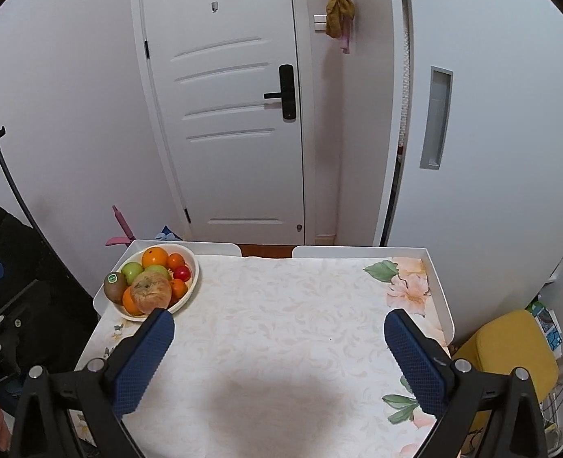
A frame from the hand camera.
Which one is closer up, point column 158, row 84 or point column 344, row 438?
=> point column 344, row 438
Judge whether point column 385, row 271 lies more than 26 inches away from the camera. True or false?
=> false
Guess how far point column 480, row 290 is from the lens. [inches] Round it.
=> roughly 24 inches
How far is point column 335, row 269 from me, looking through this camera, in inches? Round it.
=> roughly 18 inches
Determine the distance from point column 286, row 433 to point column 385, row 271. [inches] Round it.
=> roughly 13 inches
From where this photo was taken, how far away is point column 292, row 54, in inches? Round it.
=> roughly 37 inches
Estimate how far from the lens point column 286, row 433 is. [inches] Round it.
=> roughly 9 inches
